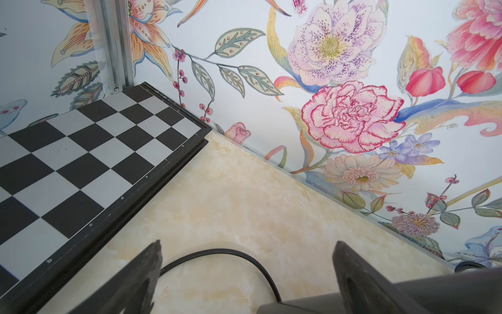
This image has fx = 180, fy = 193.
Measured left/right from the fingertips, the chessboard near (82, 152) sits 20.8 centimetres left.
